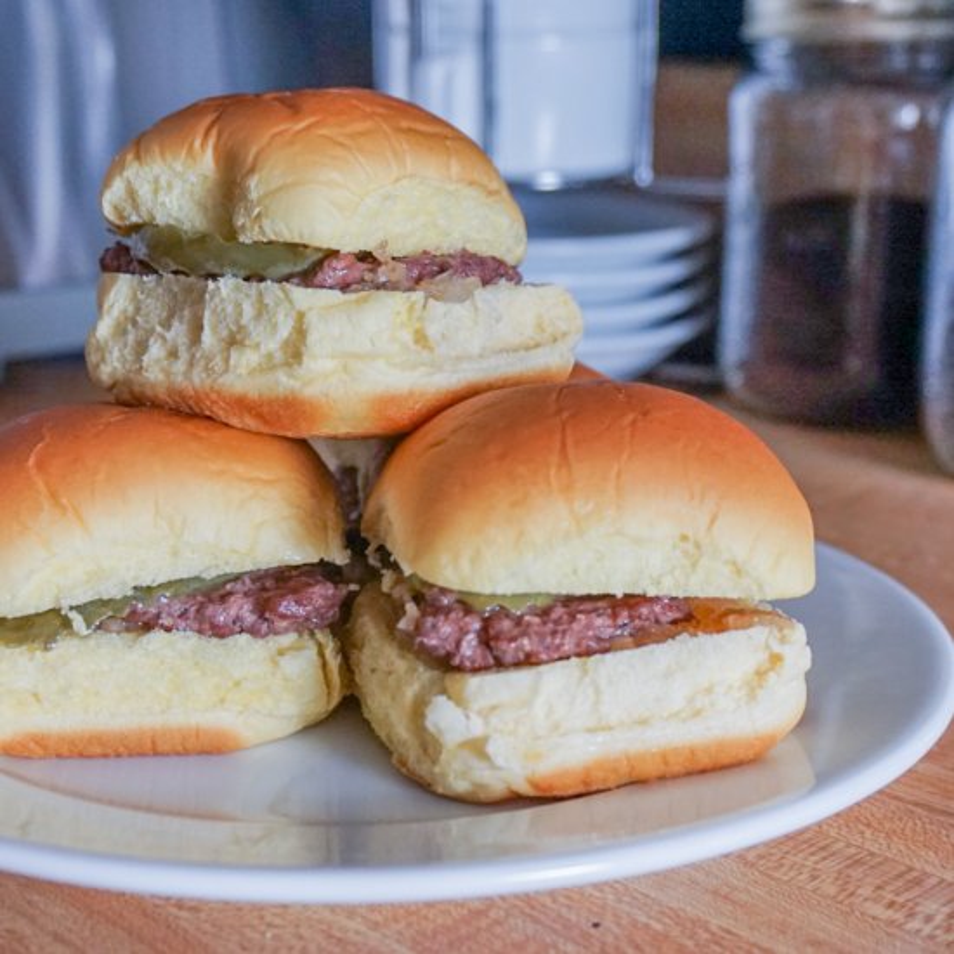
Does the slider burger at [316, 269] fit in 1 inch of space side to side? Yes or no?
no
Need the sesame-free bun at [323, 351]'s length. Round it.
Somewhere around 3 inches.
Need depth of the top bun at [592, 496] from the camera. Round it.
Maybe 11 inches.
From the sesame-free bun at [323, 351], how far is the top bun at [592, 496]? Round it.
Roughly 2 inches.
